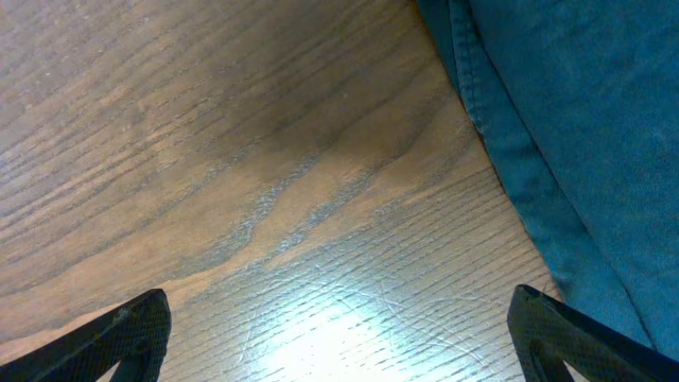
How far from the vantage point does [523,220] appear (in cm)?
16.0

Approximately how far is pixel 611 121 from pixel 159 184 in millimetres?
220

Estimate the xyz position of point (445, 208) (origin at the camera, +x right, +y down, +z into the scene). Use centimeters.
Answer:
(5.2, 0.9, 16.5)

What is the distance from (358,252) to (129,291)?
12.6cm

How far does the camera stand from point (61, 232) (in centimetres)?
18.8

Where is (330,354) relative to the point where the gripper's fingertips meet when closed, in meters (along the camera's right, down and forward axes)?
(-0.003, 0.049, 0.080)

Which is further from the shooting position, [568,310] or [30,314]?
[30,314]

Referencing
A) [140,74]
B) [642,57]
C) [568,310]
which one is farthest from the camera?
[140,74]

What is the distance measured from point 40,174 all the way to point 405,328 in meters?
0.212

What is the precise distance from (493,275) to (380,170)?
7.4 centimetres

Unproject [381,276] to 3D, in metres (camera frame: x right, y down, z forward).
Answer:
(0.022, 0.043, 0.170)

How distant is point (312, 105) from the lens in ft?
0.557

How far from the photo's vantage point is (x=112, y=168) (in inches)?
7.20

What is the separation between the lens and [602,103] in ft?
0.501

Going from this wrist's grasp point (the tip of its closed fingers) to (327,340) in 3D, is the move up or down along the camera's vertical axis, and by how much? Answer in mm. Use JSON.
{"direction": "down", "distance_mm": 42}

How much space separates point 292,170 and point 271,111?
0.031 metres

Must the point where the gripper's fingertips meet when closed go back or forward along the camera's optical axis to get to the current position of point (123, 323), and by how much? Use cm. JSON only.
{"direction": "back", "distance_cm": 1.9}

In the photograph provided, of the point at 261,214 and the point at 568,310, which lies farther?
the point at 261,214

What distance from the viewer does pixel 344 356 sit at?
0.571ft

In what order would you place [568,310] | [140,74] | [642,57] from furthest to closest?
1. [140,74]
2. [642,57]
3. [568,310]

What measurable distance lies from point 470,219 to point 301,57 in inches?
4.46

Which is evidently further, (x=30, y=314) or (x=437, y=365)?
(x=30, y=314)

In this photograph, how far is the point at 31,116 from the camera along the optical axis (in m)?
0.186

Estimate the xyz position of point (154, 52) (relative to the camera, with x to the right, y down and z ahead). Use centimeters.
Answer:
(-9.4, -7.1, 17.7)

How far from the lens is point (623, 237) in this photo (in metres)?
0.154

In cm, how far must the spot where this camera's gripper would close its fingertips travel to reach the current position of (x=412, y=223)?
8.3

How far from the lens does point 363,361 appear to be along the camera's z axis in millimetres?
173
